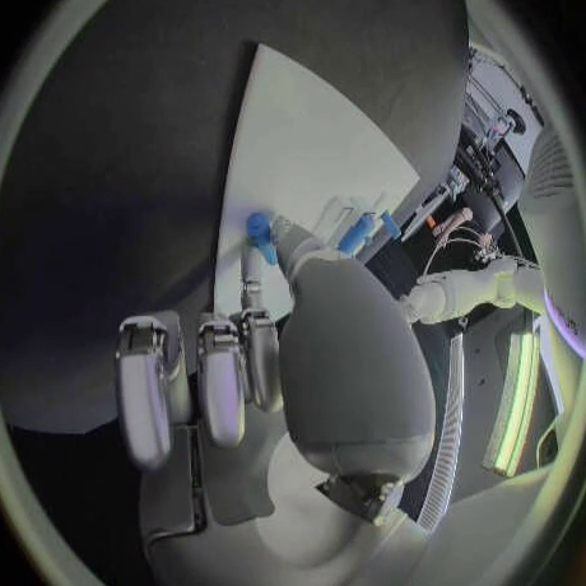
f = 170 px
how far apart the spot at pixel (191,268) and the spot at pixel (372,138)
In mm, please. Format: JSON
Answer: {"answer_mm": 171}
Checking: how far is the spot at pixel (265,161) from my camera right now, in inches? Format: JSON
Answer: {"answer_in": 3.3}
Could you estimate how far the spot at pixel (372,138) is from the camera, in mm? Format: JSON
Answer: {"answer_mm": 117}
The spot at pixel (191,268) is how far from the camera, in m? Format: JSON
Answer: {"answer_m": 0.112}
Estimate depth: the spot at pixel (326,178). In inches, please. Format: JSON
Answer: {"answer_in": 5.0}
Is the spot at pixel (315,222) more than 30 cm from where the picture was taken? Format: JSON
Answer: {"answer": false}
